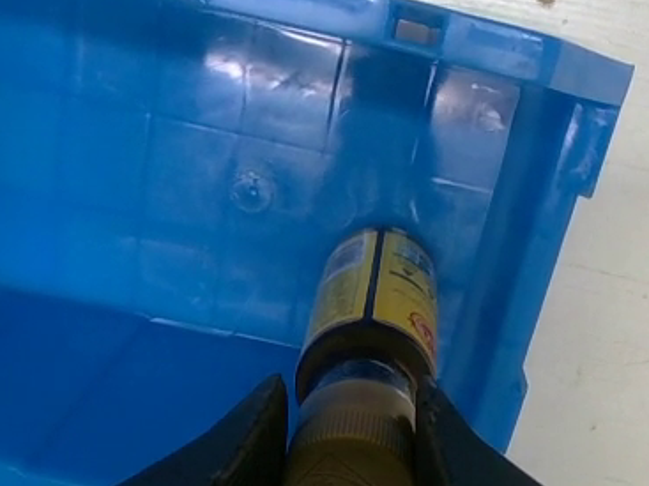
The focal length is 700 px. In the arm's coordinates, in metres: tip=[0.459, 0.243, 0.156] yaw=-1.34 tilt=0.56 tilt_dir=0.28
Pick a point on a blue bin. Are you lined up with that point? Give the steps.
Blue bin: at (103, 145)
Going straight down, the gripper lands at: (351, 393)
Error right in the picture ≈ -0.106 m
Error up in the picture ≈ 0.039 m
Picture right, in the arm's axes = (cos(yaw), sin(yaw)) = (cos(-1.34), sin(-1.34)) = (0.229, -0.973)
Picture up, in the arm's axes = (-sin(yaw), cos(yaw)) = (0.973, 0.229)
Move = error right * picture right + error up * picture up = -0.106 * (0.229, -0.973) + 0.039 * (0.973, 0.229) = (0.014, 0.112) m
New position = tip + move = (0.459, 0.243) + (0.014, 0.112) = (0.473, 0.355) m
Length of the move = sqrt(0.014^2 + 0.112^2) = 0.113 m
Lined up (within 0.02 m)? 0.113 >= 0.02, so no
